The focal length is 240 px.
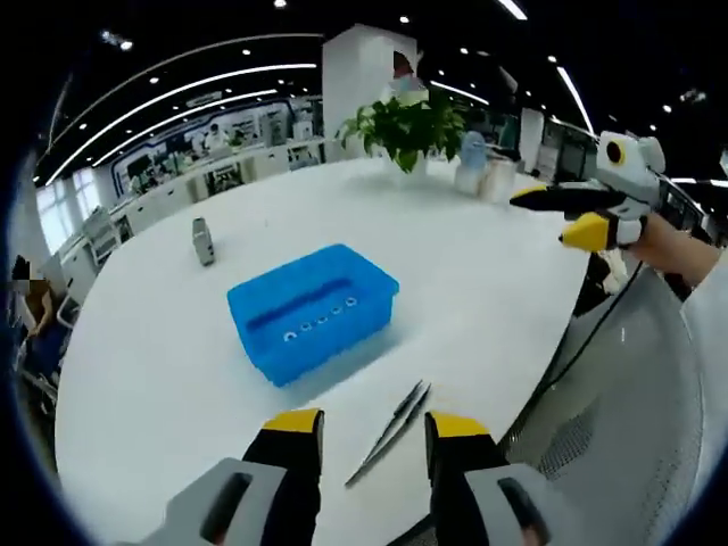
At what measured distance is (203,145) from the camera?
320.6 centimetres

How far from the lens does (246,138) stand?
3672mm

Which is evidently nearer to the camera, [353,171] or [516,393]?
[516,393]

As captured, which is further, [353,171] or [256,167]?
[256,167]

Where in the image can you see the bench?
(148,340)

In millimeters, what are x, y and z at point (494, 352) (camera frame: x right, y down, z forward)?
(134, 65, 250)

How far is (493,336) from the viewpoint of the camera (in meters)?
0.268

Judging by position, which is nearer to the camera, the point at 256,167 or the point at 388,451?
the point at 388,451

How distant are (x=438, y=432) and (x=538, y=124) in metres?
6.008

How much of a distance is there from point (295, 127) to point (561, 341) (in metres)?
3.665

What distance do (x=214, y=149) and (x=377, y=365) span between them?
16.704ft

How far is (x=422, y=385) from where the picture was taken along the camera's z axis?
22.2 cm

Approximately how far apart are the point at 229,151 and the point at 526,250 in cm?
467.2

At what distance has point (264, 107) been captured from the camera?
135.66 inches

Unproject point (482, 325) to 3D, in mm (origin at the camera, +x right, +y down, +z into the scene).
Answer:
(131, 38, 282)

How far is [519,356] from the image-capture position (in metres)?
0.243

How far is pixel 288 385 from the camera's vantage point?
0.217 metres

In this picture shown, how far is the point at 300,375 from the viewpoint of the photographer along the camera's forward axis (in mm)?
226
